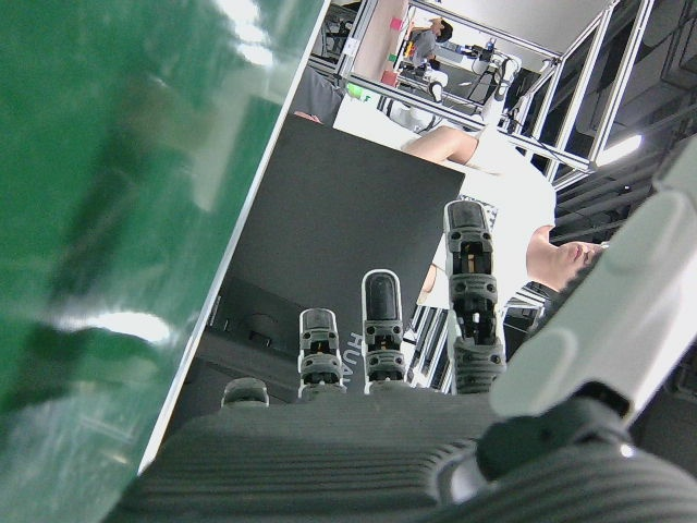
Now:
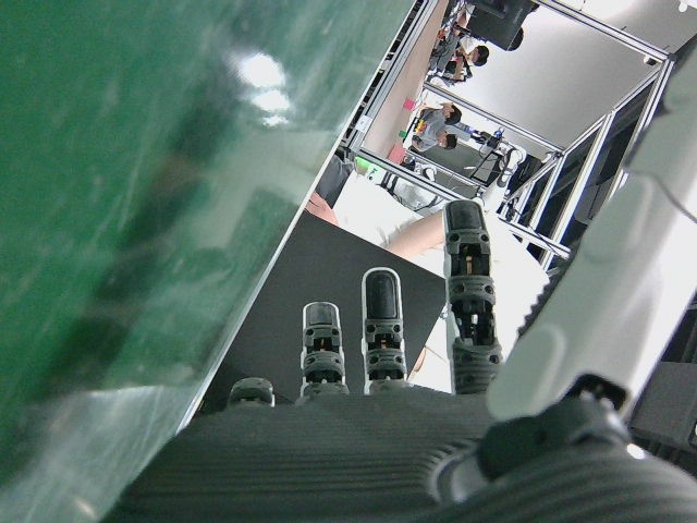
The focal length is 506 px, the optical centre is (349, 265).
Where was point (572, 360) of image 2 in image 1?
moved
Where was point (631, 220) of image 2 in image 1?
moved
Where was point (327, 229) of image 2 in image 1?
[330, 136]
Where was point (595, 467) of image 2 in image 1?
on the gripper
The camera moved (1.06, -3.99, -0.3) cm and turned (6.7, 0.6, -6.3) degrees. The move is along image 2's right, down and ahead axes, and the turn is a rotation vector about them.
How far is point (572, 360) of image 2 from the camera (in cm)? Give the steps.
In image 1: it moved, so can't triangulate
Estimated depth ~ 7.0 cm
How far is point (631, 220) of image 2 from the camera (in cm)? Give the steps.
In image 1: it moved, so can't triangulate
Estimated depth ~ 7.1 cm
